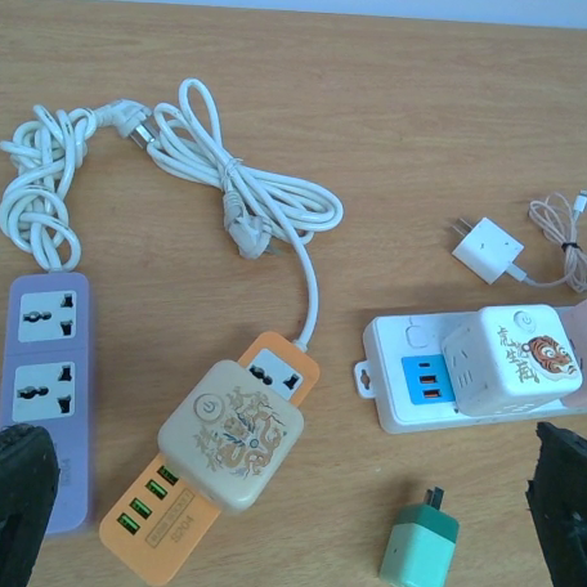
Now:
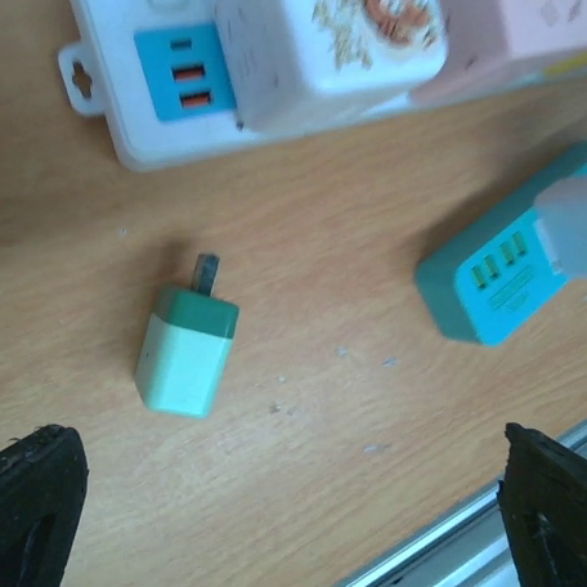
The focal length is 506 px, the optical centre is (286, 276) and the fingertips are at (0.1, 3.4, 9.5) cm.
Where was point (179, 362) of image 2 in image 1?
[421, 553]
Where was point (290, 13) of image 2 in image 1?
[494, 354]
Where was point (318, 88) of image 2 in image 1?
[511, 390]
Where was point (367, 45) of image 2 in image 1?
[536, 371]
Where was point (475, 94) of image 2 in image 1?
out of view
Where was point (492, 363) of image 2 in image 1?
out of view
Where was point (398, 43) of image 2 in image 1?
[553, 370]
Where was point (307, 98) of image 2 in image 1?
[504, 396]
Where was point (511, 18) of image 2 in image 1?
out of view
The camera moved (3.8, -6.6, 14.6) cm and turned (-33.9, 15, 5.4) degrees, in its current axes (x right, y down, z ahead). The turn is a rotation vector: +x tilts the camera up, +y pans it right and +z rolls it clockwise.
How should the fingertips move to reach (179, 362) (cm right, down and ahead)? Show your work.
Match in image 1: (421, 553)
Lens distortion: small
Corrected for the turn = (421, 553) rotated by (33.9, -15, -5.4) degrees = (283, 220)
Parallax in y = 220 - 362 = -142 px
Pixels from centre = 220 - 276 = -56 px
Depth = (focal length * move down - pixels from centre * move ahead) / parallax = (506 * (-6.6) - (-56) * 14.6) / (-142) = (-3339.6 - (-817.6)) / (-142) = -2522 / (-142) = 17.8 cm
Right of the camera = (x - centre x) * depth / focal length = (179 - 286) * 17.8 / 506 = -3.8 cm
Down from the camera = (y - centre y) * depth / focal length = (362 - 276) * 17.8 / 506 = 3.0 cm
Offset = (right, down, depth) - fingertips = (-3.8, 3.0, 17.8) - (0.1, 3.4, 9.5) = (-3.9, -0.4, 8.3) cm
If I closed now, would that point be between the fingertips? no
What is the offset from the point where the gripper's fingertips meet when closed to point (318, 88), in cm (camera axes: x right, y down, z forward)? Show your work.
Match in image 1: (511, 390)
Lens distortion: small
Corrected for the turn = (511, 390) rotated by (33.9, -15, -5.4) degrees = (366, 66)
Parallax in x = 366 - 318 = 48 px
Pixels from centre = 366 - 286 = 80 px
Depth = (focal length * move right - pixels from centre * move ahead) / parallax = (506 * 3.8 - 80 * 14.6) / 48 = (1922.8 - 1168) / 48 = 754.8 / 48 = 15.7 cm
Right of the camera = (x - centre x) * depth / focal length = (318 - 286) * 15.7 / 506 = 1.0 cm
Down from the camera = (y - centre y) * depth / focal length = (88 - 276) * 15.7 / 506 = -5.8 cm
Offset = (right, down, depth) - fingertips = (1.0, -5.8, 15.7) - (0.1, 3.4, 9.5) = (0.9, -9.2, 6.2) cm
If I closed now, would that point be between the fingertips? no
